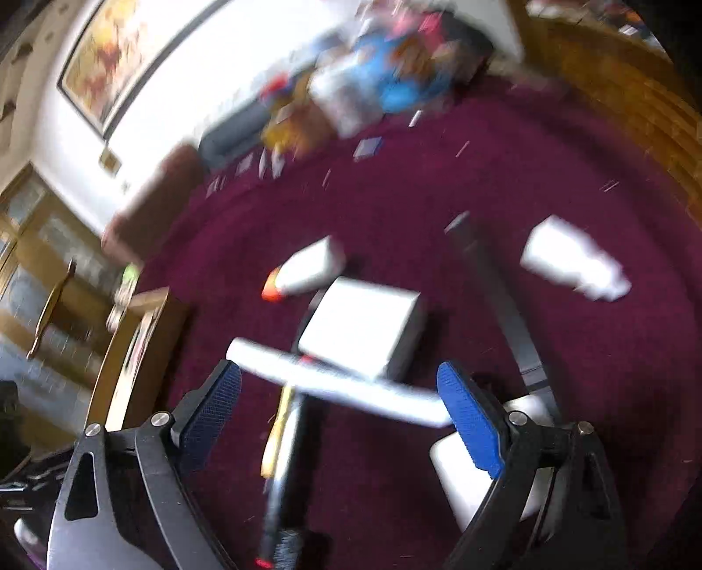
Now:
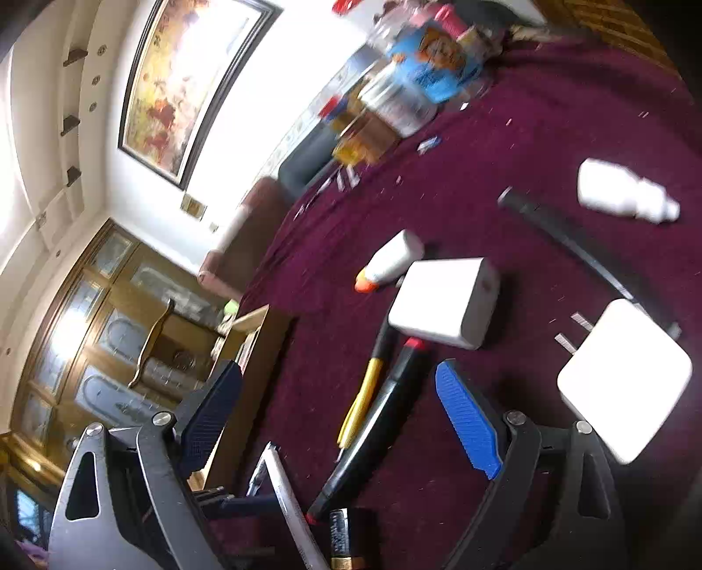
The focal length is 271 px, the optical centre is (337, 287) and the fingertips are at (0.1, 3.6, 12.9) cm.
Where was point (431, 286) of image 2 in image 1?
[354, 314]
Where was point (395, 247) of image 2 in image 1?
[316, 258]
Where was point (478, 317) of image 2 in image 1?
[402, 355]
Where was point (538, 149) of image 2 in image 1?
[487, 185]
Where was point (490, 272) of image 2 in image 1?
[419, 312]
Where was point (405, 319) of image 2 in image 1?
[321, 346]
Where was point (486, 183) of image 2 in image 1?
[424, 207]
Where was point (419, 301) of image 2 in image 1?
[338, 328]
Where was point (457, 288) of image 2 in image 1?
[384, 324]
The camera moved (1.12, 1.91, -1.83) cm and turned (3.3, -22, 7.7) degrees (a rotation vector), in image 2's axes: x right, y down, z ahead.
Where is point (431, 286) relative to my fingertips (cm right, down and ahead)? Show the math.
In image 1: (354, 314)
Lens distortion: too large to triangulate
Estimated depth ≈ 15.4 cm
Right of the camera ≈ 5.6 cm
Down from the camera ≈ -0.1 cm
From the fingertips = (right, down, depth) − fingertips = (5.6, -0.1, 15.4) − (0.1, 3.6, 12.9) = (5.5, -3.7, 2.5) cm
Between the fingers? no
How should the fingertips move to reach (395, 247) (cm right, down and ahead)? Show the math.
In image 1: (316, 258)
Lens distortion: too large to triangulate
Estimated depth ≈ 20.8 cm
Right of the camera ≈ 4.6 cm
Down from the camera ≈ -3.1 cm
From the fingertips = (right, down, depth) − fingertips = (4.6, -3.1, 20.8) − (0.1, 3.6, 12.9) = (4.5, -6.7, 7.9) cm
Between the fingers? no
